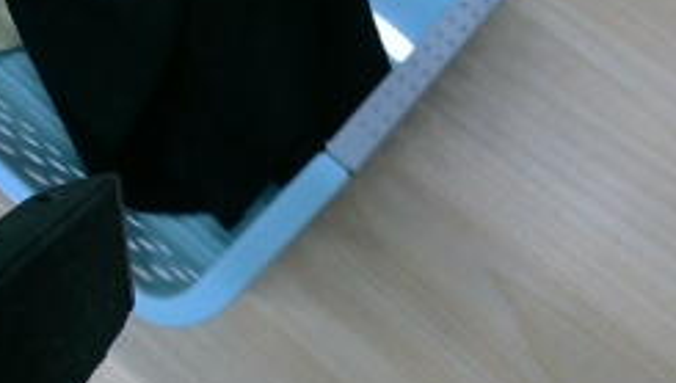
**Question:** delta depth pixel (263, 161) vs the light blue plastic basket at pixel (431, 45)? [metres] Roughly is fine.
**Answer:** 0.05 metres

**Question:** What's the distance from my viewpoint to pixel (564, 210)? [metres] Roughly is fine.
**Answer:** 0.24 metres

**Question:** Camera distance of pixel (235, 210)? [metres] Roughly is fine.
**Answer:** 0.24 metres

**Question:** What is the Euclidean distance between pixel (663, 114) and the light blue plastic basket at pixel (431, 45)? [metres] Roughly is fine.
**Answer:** 0.14 metres

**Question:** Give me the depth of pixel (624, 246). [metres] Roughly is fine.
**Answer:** 0.24 metres

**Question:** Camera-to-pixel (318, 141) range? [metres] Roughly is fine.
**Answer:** 0.22 metres

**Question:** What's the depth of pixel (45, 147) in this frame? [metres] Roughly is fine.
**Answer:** 0.23 metres

